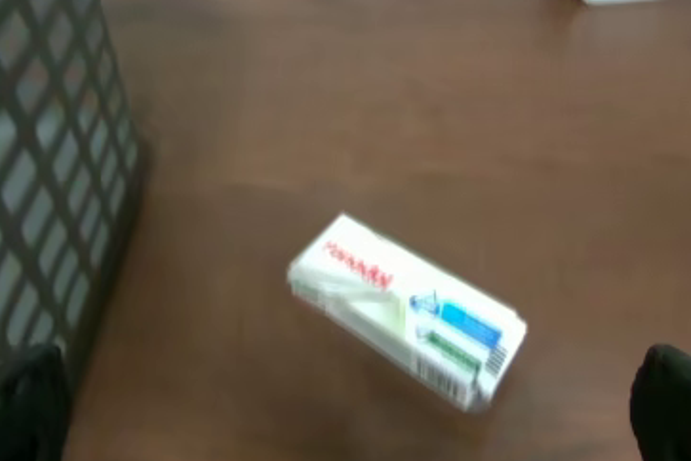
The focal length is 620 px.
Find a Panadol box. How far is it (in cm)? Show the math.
Location: (448, 332)
Opposite edges: (312, 243), (506, 371)
Size in pixels = √((506 − 312)² + (371 − 243)²) = 232 px
True size ≈ 12.8 cm
Depth = focal length × true size / size in pixels = 620 × 12.8 / 232 = 34.2 cm
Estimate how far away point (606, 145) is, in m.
0.436
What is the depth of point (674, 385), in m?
0.084
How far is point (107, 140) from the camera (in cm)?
34.9
